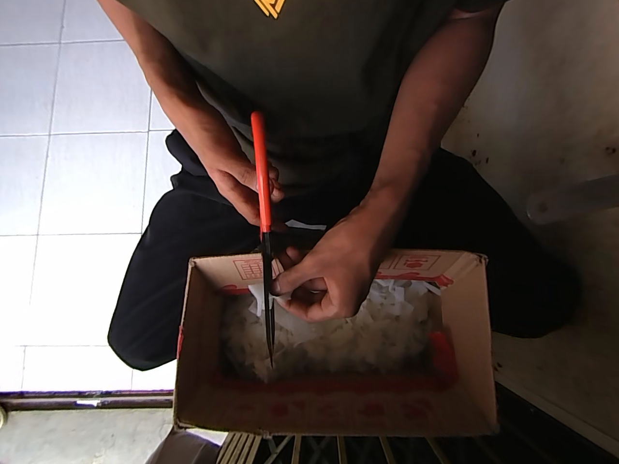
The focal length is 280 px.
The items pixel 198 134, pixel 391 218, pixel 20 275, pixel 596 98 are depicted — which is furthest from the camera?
pixel 20 275

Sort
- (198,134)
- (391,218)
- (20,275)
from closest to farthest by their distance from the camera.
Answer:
1. (391,218)
2. (198,134)
3. (20,275)

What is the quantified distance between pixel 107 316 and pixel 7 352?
0.934 feet

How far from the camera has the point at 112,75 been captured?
45.13 inches

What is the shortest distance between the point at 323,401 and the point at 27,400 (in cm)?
119.3

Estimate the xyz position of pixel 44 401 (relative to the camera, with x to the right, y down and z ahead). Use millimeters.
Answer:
(-879, 563, 939)

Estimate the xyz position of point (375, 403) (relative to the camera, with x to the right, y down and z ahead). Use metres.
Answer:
(0.072, 0.187, 0.308)

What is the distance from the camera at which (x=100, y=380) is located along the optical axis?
96.4 centimetres

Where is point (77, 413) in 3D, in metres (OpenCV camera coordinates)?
(-0.763, 0.599, 0.932)

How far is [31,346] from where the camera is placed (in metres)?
0.97

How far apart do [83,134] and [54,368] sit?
0.85 metres

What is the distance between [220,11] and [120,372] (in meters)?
1.16

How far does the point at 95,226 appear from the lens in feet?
3.41

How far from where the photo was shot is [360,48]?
0.22 meters

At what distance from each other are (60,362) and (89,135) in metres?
0.82

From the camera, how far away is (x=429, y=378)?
412 mm

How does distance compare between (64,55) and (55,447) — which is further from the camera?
(64,55)

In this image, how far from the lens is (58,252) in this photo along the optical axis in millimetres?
1072

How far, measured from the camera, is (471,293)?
0.988 ft

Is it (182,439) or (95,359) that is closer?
(182,439)

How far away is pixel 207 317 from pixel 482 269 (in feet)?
1.01

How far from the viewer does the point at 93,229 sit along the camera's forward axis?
1.04 metres

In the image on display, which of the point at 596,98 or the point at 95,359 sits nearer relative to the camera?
the point at 596,98
